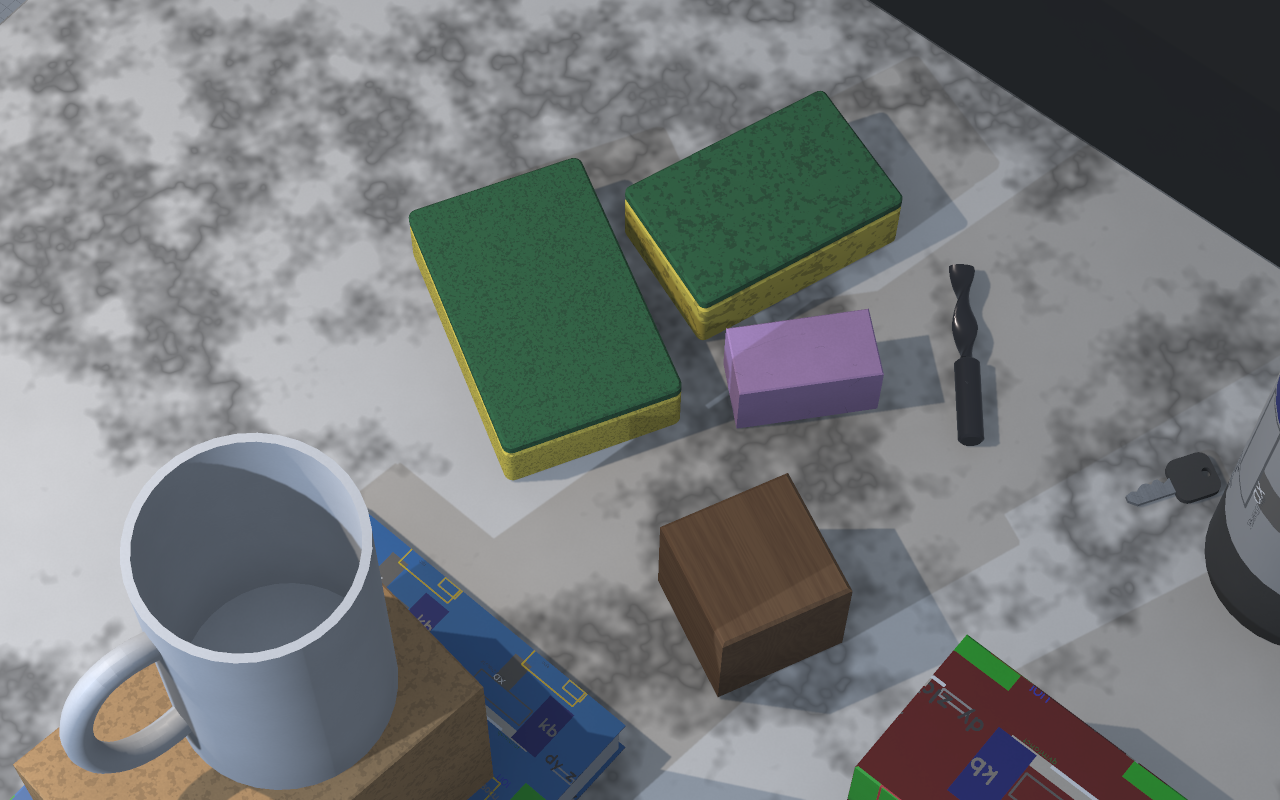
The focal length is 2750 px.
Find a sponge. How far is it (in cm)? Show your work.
Pixel: (761, 214)
Edge pixels: (652, 271), (871, 155)
Size in pixels = √((871 - 652)² + (271 - 155)²) = 248 px
Real size ≈ 9.9 cm
Depth = focal length · real size / size in pixels = 2750 · 9.9 / 248 = 109.8 cm
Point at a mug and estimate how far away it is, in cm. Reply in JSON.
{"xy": [249, 586], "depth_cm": 91.4}
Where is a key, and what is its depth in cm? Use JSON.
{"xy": [1181, 482], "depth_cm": 106.7}
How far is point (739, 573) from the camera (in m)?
0.994
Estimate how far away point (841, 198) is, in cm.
108.8
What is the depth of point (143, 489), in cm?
81.5
